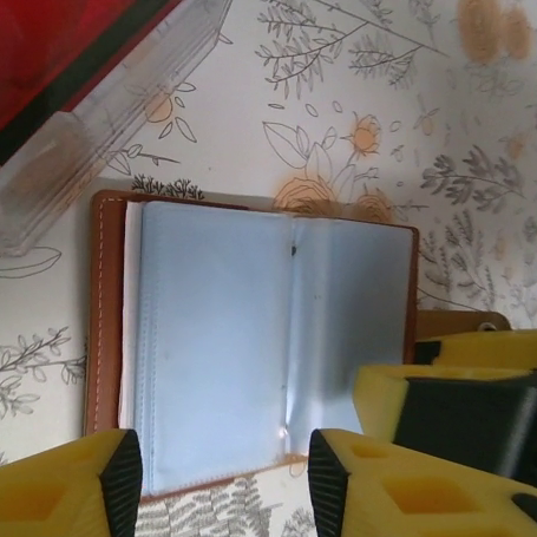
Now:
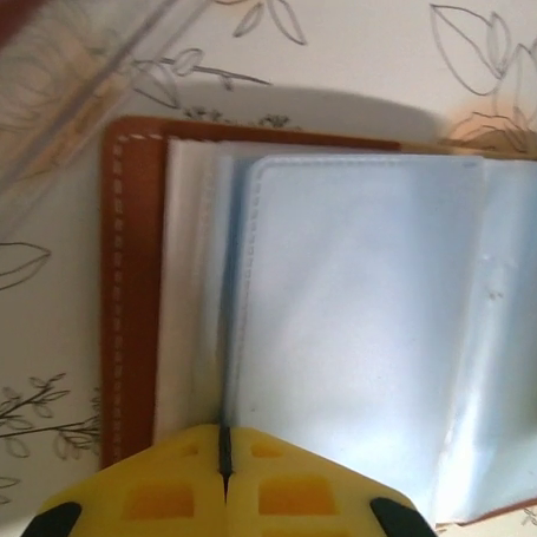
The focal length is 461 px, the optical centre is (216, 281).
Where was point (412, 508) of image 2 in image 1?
on the gripper
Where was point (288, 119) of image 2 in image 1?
[190, 181]
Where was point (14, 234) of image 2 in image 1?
[43, 242]
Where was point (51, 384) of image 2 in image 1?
[60, 333]
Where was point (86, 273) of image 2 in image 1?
[81, 265]
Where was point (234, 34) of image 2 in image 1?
[159, 137]
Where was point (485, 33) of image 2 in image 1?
[295, 136]
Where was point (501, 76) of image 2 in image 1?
[307, 158]
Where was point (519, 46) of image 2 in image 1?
[315, 143]
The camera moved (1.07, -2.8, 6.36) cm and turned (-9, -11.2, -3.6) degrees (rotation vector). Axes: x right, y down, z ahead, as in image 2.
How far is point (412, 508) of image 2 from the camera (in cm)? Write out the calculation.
In image 1: it moves with the camera, so can't triangulate
Estimated depth ≈ 6.0 cm
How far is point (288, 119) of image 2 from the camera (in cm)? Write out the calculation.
In image 1: (190, 181)
Lens distortion: small
With the camera's turn undone = (190, 181) rotated by (9, 11.2, 3.6) degrees = (291, 102)
Shift in y = 102 - 119 = -17 px
Pixels from centre = 102 - 281 = -179 px
Depth = (focal length * move down - pixels from centre * move ahead) / shift = (461 * (-2.8) - (-179) * 6.36) / (-17) = (-1290.8 - (-1138.44)) / (-17) = -152.36 / (-17) = 9.0 cm
